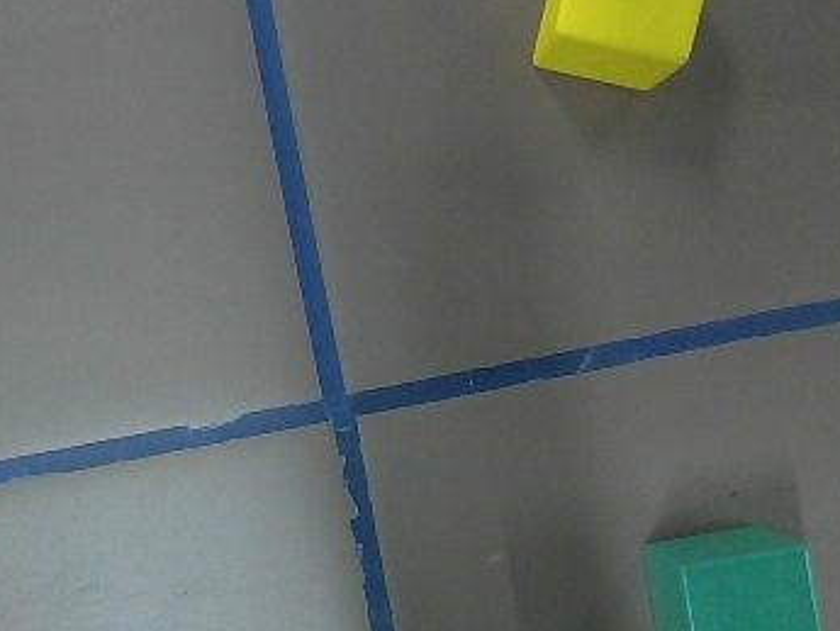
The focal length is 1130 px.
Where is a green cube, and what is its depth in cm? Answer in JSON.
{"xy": [736, 615], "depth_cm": 42.3}
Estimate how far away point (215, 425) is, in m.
0.469
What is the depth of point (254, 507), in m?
0.471
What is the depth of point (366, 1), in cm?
45.2
